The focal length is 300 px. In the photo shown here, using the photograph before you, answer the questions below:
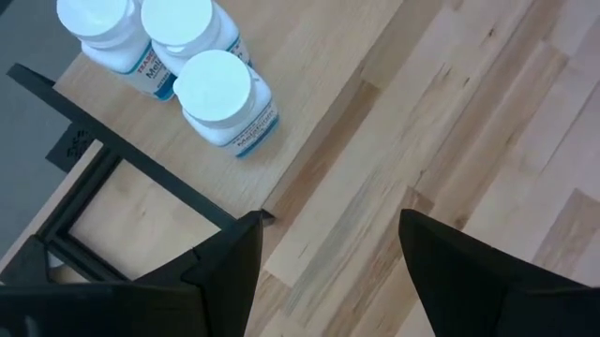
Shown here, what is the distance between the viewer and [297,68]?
0.245 m

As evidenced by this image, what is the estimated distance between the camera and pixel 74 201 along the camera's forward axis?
0.372 metres

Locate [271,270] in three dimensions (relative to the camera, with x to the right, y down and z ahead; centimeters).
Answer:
(-3.9, 12.1, 37.3)

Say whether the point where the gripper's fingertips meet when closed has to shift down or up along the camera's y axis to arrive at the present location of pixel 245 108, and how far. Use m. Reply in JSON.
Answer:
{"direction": "up", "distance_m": 0.053}

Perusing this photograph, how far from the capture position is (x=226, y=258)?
6.9cm

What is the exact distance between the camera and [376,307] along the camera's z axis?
36.5 centimetres

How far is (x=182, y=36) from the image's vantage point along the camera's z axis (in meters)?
0.162

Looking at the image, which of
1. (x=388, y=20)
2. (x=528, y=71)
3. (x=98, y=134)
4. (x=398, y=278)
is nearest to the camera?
(x=98, y=134)

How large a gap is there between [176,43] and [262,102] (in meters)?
0.055

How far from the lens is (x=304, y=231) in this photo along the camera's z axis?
1.236 ft

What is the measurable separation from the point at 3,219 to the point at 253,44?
155.0 cm

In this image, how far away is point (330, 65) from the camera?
24.5 cm

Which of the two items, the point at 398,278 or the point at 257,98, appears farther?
the point at 398,278

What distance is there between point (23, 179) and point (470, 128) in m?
1.608

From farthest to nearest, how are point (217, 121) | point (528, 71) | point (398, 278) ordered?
point (528, 71)
point (398, 278)
point (217, 121)

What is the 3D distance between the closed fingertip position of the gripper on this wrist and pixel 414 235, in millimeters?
29

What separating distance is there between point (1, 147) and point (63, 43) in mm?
508

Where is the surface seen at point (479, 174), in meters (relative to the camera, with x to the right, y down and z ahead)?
(0.223, 0.004, 0.380)

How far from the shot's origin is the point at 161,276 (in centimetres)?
6.1

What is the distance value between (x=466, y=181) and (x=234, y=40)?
326 millimetres

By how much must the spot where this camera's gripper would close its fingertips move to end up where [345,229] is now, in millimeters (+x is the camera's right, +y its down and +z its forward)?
(43, 53, 266)

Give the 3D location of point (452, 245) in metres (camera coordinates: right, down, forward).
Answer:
(0.037, 0.018, 0.075)

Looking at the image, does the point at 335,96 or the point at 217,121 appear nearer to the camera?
the point at 217,121

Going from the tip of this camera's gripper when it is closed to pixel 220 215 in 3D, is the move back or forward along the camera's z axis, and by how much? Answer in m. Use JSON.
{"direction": "forward", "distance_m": 0.112}

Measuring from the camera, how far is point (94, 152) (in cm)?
38.4

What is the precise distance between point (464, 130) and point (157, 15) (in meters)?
0.364

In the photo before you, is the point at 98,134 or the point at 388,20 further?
the point at 388,20
